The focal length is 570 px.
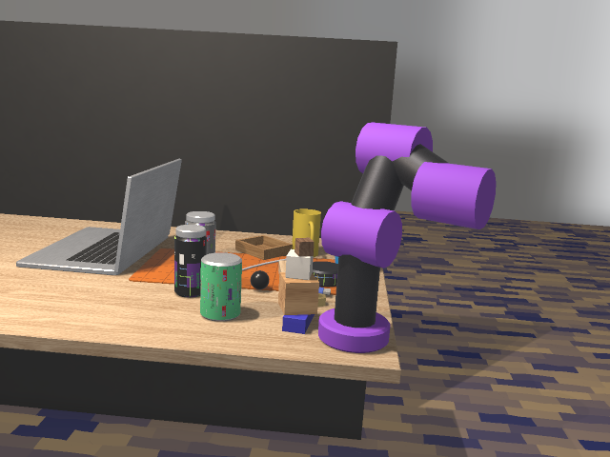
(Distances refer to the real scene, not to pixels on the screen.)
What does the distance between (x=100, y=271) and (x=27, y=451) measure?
896 mm

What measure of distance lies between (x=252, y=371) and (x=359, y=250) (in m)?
1.112

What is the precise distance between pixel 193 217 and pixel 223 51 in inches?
23.69

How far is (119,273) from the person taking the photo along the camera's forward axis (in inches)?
48.68

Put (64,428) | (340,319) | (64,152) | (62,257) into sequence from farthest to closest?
(64,428), (64,152), (62,257), (340,319)

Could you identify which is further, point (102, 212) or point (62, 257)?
point (102, 212)

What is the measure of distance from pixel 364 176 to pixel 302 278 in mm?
210

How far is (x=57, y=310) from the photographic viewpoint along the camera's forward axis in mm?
1027

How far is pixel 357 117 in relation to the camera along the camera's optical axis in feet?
5.470

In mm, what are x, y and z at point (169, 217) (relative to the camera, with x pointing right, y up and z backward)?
(-362, 29, -1515)

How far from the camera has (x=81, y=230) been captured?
1525mm

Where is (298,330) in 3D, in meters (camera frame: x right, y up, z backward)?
(-0.011, -0.179, -0.991)

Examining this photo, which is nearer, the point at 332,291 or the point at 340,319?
the point at 340,319

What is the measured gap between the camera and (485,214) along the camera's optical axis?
2.872 ft

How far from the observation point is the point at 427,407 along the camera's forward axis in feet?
7.025

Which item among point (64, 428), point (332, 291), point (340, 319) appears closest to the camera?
point (340, 319)

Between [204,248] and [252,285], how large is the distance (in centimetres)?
13.3

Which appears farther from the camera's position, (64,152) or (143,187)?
(64,152)

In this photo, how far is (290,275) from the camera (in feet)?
3.300

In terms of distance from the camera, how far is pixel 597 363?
2.593m

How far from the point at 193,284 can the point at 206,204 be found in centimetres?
68.0

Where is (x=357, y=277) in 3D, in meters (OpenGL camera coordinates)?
(0.086, -0.080, -0.923)

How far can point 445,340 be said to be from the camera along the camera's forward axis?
2741 mm
